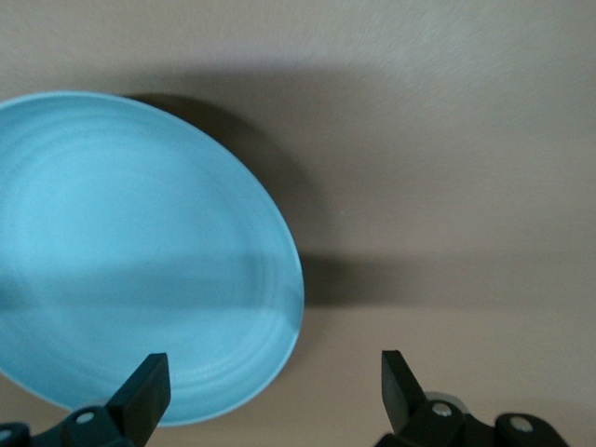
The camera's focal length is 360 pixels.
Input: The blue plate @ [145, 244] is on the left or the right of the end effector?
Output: Left
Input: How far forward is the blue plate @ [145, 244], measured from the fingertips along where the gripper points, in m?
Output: 0.045 m
